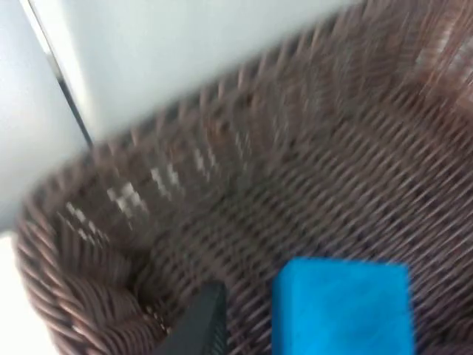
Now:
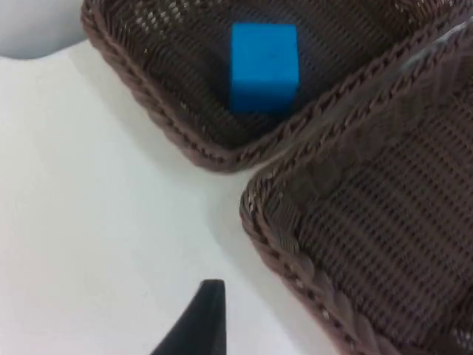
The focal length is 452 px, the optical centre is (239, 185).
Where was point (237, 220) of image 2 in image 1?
out of view
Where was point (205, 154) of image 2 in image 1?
out of view
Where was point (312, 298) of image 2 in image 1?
out of view
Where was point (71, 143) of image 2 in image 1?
out of view
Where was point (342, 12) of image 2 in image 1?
[448, 196]
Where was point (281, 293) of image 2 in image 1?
out of view
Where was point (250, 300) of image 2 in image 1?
out of view
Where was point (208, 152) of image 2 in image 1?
out of view
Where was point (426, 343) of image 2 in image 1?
out of view
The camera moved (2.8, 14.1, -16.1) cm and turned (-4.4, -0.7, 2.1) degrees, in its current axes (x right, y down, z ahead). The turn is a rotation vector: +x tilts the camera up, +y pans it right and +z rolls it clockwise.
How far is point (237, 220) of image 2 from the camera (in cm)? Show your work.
In image 1: out of view, so can't triangulate
Estimated depth ≈ 36.1 cm
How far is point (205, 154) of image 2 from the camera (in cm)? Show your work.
In image 1: out of view, so can't triangulate
Estimated depth ≈ 30.4 cm
